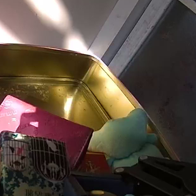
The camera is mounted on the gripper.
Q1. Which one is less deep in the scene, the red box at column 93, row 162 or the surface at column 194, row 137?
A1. the red box at column 93, row 162

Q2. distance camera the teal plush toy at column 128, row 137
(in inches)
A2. about 11.1 inches

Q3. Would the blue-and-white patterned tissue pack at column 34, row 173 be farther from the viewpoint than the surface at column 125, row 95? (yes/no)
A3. no

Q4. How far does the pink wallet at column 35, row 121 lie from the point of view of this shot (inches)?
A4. about 8.7 inches

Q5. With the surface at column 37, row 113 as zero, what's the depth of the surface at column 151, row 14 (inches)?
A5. about 11.4 inches

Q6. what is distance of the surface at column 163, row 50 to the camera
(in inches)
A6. about 21.2 inches

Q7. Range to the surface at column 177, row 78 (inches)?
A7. about 20.7 inches

